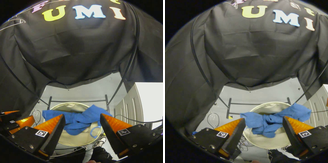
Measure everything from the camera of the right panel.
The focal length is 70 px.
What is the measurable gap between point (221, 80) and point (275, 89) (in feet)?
3.220

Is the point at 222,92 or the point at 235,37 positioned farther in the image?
the point at 222,92

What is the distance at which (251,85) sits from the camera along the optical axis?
49.84 inches

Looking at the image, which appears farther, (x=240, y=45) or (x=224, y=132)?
(x=240, y=45)

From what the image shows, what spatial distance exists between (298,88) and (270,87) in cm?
54.3

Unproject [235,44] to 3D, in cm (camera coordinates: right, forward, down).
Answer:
(-16.5, 79.3, -52.1)

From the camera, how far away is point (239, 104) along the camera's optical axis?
3.595 ft

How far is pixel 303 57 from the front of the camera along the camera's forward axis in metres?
0.762

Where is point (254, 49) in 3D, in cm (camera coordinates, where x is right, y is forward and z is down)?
(7.9, 81.3, -44.5)

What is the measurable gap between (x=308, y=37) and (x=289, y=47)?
35.8cm

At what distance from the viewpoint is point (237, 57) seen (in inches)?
36.02

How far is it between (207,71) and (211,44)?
43.1 cm

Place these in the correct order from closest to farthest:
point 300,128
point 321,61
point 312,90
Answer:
point 300,128
point 321,61
point 312,90

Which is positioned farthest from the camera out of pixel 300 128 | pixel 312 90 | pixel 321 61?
pixel 312 90

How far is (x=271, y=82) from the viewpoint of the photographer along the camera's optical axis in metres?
1.215

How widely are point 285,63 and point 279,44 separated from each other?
34.5 cm

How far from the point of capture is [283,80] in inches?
46.85

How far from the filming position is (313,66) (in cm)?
78.9

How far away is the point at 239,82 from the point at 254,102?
45.5 cm

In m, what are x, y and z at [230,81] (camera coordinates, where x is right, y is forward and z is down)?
(-0.315, 1.355, -0.008)

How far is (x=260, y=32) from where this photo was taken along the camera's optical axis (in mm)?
637

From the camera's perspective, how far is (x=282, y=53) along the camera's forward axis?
2.555 feet

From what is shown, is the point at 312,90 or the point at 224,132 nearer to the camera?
the point at 224,132
